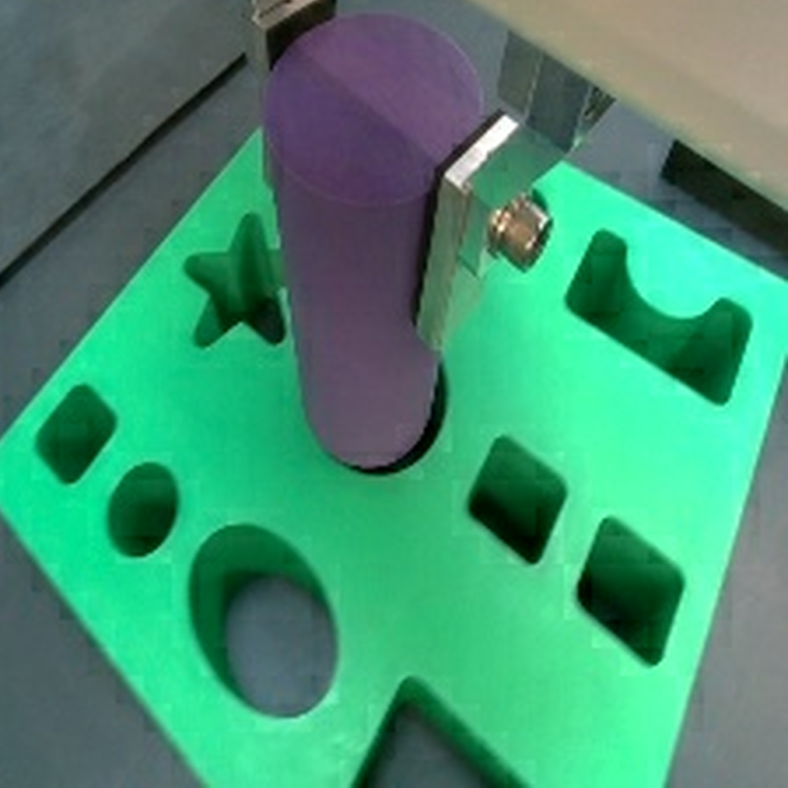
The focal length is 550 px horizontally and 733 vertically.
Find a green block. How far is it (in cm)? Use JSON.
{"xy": [544, 583], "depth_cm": 17.4}
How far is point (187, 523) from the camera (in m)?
0.192
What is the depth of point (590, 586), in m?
0.212
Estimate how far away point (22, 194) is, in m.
0.312
